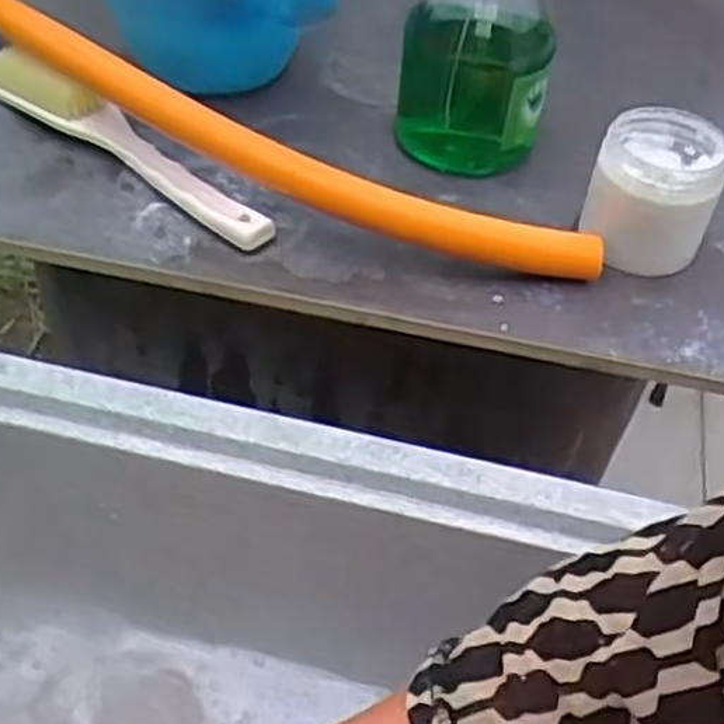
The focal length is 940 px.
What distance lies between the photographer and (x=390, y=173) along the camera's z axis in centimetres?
56.0

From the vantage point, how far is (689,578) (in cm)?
29.2

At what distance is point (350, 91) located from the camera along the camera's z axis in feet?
2.04

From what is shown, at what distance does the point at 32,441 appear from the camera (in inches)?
18.59

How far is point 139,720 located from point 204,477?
16.4 centimetres

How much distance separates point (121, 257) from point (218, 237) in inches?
2.01

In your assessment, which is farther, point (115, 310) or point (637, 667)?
point (115, 310)

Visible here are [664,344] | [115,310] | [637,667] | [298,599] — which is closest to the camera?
[637,667]

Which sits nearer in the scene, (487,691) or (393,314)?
(487,691)

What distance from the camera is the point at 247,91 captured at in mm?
608

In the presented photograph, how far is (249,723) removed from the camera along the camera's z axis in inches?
20.70

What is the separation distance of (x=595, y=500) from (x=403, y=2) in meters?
0.45

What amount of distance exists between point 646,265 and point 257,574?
268 millimetres

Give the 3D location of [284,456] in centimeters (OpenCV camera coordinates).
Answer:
(-3.8, 4.7, 46.1)

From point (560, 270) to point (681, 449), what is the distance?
0.760 feet

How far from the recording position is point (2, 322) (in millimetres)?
1041

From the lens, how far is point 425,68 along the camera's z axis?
546 millimetres

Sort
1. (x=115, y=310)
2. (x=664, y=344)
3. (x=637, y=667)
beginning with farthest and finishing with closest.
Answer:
(x=115, y=310)
(x=664, y=344)
(x=637, y=667)

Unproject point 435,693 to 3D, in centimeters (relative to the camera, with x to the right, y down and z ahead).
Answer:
(2.6, 11.9, 33.6)

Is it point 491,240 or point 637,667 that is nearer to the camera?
point 637,667

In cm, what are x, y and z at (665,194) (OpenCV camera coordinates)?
(15.2, -8.4, 47.2)

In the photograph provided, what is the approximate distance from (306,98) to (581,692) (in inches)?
16.50

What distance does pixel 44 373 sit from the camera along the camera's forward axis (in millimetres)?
479
